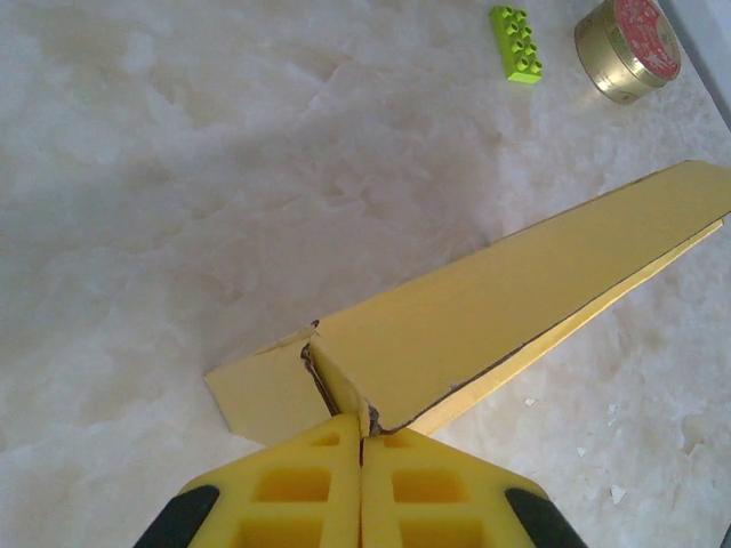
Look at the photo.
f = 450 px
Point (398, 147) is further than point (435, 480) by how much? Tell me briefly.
I'd say 222 millimeters.
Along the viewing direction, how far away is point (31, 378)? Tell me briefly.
Close to 179 millimeters.
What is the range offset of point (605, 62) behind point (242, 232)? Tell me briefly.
Just about 172 millimeters.
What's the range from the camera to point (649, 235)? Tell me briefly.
154 millimeters.
